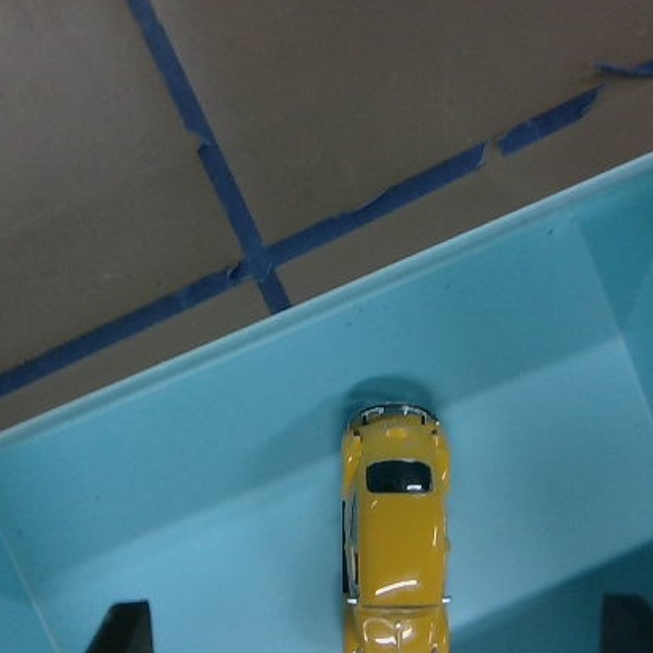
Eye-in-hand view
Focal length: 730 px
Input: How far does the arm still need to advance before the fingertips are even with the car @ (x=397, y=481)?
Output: The forward distance from the fingertips along the gripper's axis to the car is 14.6 centimeters.
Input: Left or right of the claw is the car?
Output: With respect to the fingers, the car is located on the right.
